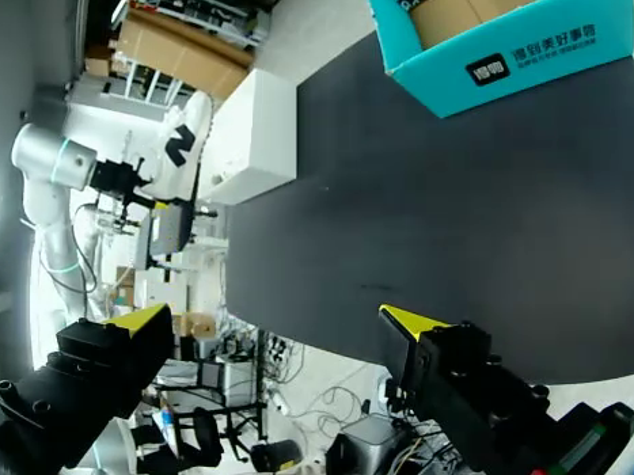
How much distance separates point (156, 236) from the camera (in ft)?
7.371

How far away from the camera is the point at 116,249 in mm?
3414

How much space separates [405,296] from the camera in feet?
1.503

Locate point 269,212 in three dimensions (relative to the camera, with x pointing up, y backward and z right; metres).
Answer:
(0.072, -0.811, -0.135)

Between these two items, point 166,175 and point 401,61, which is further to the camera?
point 166,175

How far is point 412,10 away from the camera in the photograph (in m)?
0.439

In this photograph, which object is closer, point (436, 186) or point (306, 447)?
point (436, 186)

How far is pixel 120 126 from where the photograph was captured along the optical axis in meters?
3.872

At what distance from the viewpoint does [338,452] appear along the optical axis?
0.940 meters

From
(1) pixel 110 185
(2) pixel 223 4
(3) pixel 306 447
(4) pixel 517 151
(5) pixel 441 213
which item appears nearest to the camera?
(4) pixel 517 151

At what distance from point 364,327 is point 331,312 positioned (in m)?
0.090

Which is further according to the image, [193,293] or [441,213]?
[193,293]

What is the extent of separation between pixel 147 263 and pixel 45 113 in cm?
354.0

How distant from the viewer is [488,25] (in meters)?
0.209

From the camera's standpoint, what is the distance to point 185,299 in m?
3.593

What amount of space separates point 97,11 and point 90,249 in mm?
4416

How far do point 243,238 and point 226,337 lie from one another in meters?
1.770

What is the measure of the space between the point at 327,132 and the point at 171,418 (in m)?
1.972

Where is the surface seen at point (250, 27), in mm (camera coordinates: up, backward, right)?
(2608, -2823, -752)

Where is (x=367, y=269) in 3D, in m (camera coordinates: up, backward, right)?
(-0.060, -0.529, 0.094)

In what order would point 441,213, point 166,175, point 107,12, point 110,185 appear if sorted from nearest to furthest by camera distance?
point 441,213 → point 110,185 → point 166,175 → point 107,12

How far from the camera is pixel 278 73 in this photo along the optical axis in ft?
8.214

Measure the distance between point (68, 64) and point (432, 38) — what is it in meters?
5.518
